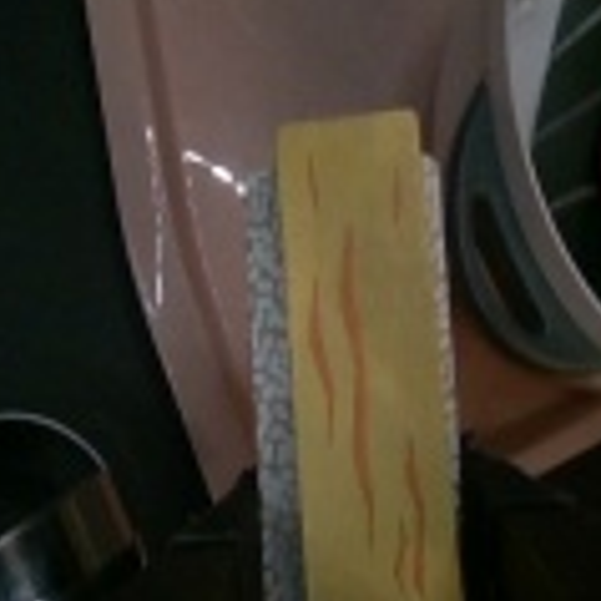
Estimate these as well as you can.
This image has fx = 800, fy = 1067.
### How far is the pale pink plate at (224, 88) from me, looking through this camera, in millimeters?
~248 millimeters.

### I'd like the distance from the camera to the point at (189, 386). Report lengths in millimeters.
~220 millimeters.

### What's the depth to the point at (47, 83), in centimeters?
~23.0 centimeters.

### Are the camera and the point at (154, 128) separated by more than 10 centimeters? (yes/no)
Yes.

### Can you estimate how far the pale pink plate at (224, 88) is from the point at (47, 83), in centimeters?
~5.1 centimeters.

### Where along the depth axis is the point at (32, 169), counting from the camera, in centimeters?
~22.5 centimeters.

